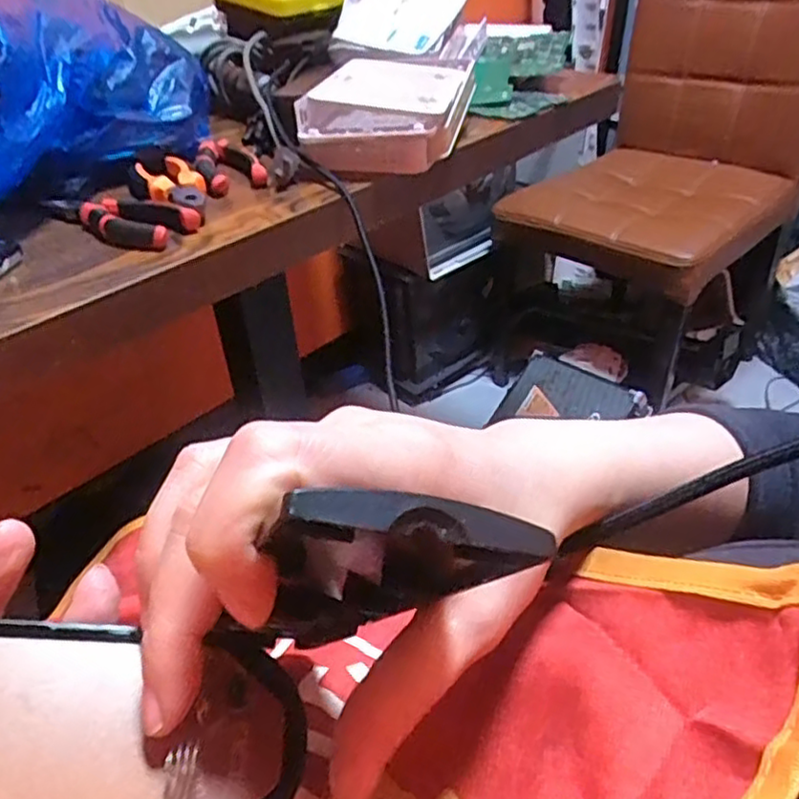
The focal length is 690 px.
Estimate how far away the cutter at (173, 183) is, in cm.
58.3
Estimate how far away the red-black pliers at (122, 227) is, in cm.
54.3
